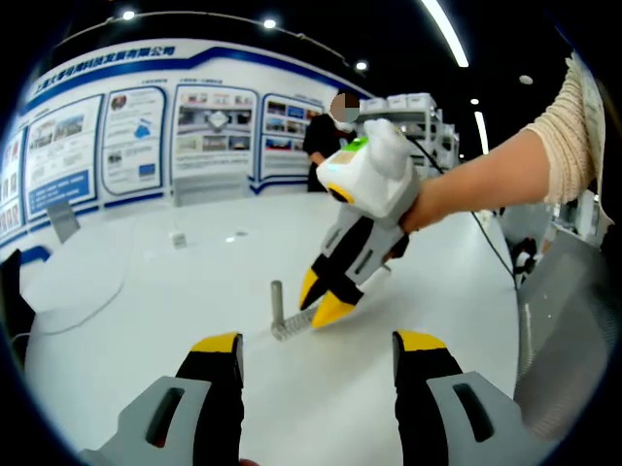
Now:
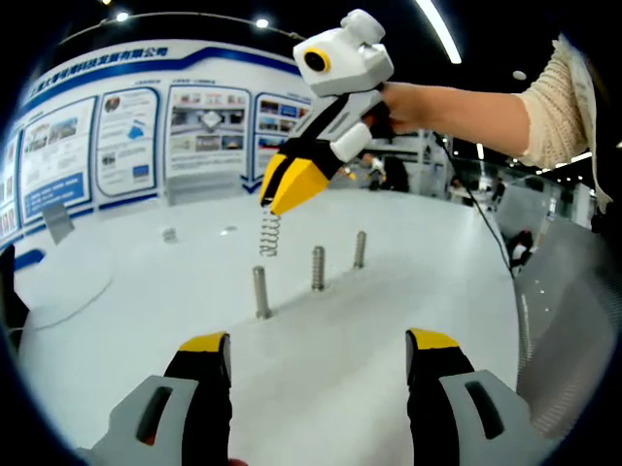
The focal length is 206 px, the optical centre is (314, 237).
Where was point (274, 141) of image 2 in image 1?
[281, 142]
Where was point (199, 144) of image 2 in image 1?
[206, 144]
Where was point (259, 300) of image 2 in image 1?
[274, 311]
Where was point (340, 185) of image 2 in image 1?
hidden
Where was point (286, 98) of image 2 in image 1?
[293, 99]
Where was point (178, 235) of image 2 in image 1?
[188, 240]
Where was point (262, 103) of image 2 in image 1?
[270, 104]
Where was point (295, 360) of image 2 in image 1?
[308, 369]
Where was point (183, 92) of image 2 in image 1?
[190, 92]
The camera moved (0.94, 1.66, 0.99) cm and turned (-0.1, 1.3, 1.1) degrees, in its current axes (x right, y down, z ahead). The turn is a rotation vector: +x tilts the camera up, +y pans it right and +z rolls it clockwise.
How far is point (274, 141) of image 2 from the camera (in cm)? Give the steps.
Same point in image 1: (281, 142)
Lens distortion: too large to triangulate
Depth ≈ 228.8 cm
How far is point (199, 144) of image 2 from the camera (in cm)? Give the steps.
Same point in image 1: (206, 144)
Lens distortion: too large to triangulate
Depth ≈ 171.4 cm
